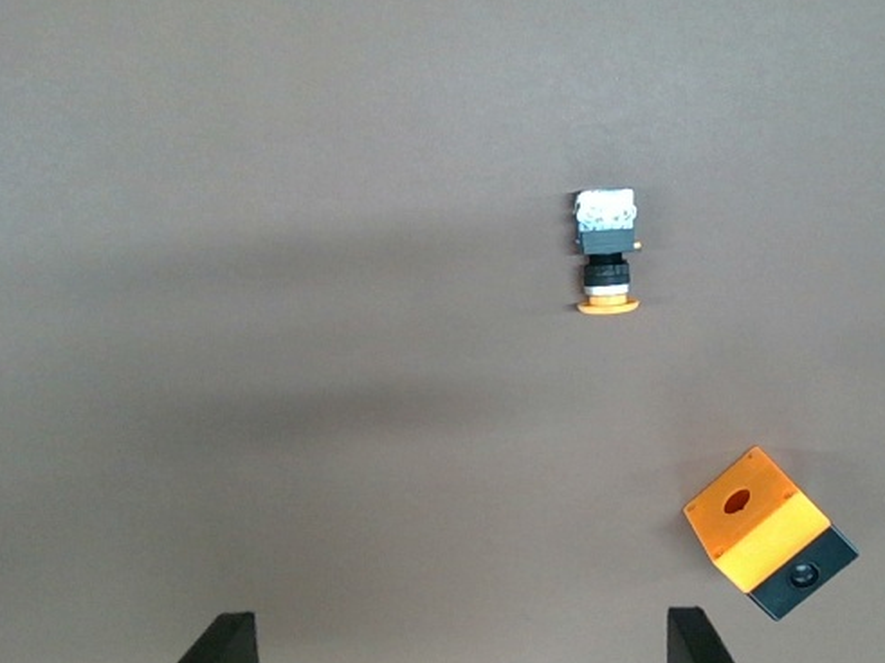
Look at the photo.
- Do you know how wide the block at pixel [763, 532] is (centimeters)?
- It's about 9.5 cm across.
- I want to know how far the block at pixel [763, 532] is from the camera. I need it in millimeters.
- Depth: 430 mm.
